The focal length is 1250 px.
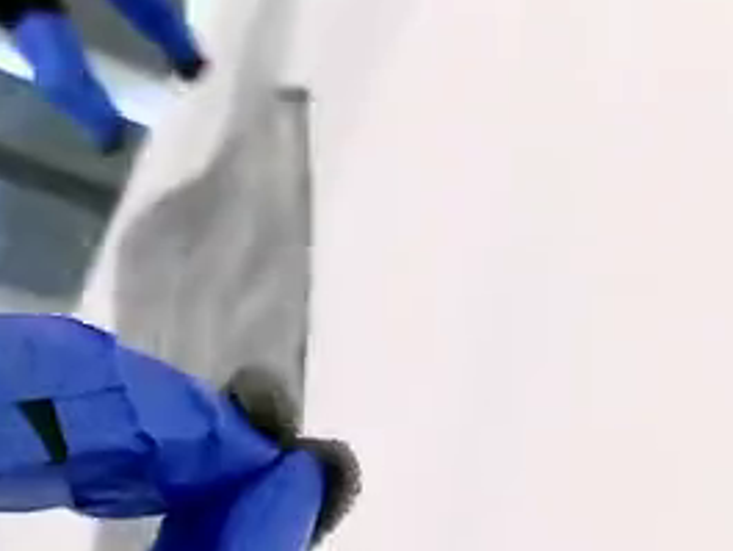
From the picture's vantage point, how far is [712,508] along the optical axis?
184 millimetres

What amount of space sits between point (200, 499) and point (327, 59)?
0.392m

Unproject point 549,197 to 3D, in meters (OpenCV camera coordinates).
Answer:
(0.040, -0.017, 0.273)

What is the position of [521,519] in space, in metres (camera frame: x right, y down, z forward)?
(0.030, 0.047, 0.236)

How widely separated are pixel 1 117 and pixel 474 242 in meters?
3.613

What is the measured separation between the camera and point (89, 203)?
12.802 ft

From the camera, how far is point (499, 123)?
1.025 feet

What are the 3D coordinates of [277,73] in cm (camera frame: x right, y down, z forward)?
(-4.1, -9.3, 58.2)

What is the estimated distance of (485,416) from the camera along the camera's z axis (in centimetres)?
26.6

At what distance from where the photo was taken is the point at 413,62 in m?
0.396

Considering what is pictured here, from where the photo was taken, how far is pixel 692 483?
0.190m

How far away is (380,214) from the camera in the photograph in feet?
1.244

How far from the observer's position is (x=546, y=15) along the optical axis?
30.9 cm

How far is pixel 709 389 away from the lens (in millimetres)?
195
